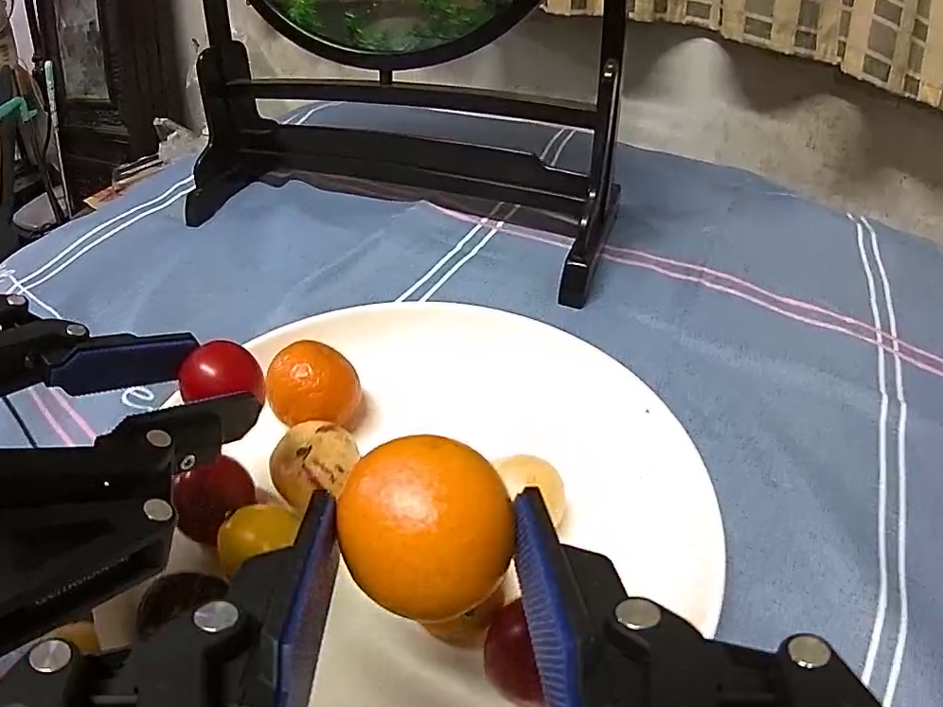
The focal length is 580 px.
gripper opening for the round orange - 33 millimetres
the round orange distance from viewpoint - 100 millimetres
